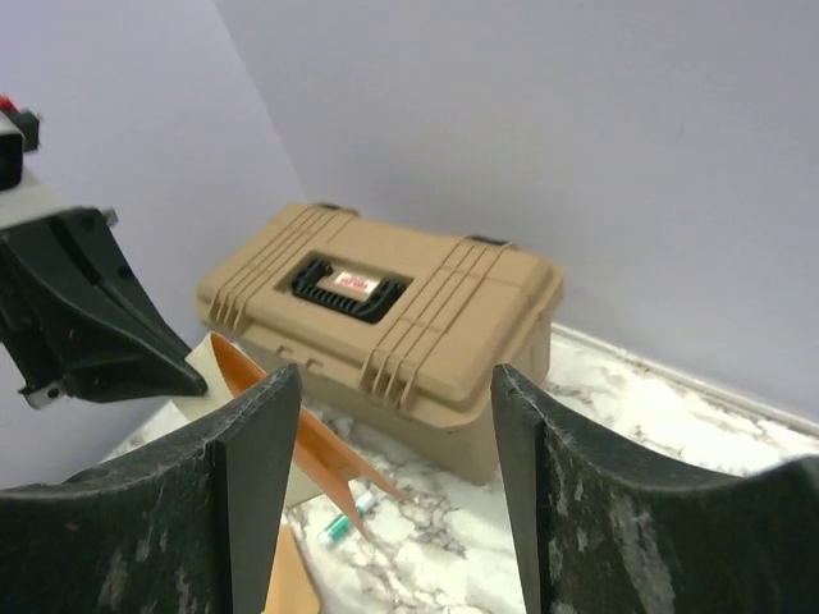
100 mm forward along the gripper axis — would that still leave it short of the case seen at [397, 320]?
Yes
